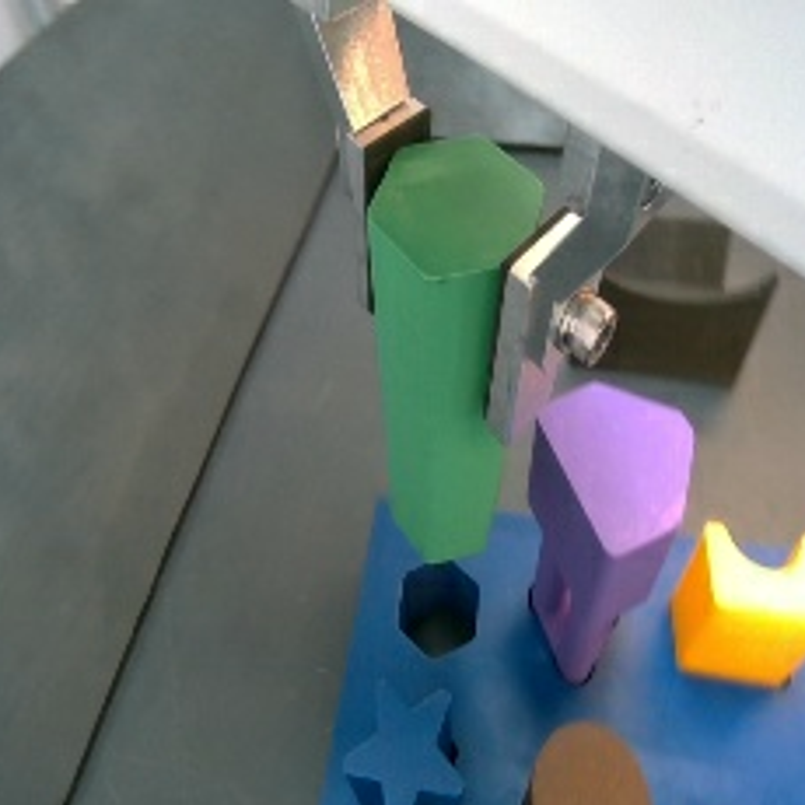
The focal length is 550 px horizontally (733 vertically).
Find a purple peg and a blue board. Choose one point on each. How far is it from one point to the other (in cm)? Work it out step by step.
Purple peg: pixel (610, 467), depth ≈ 19.0 cm
Blue board: pixel (764, 792), depth ≈ 22.9 cm
Difference in the image plane ≈ 13.1 cm
Depth difference = 22.9 - 19.0 = 3.9 cm
Distance = √(difference in the image plane² + depth difference²) = √(13.1² + 3.9²) = 13.7 cm
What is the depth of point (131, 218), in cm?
39.1
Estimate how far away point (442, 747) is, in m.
0.22
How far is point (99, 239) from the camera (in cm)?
37.1
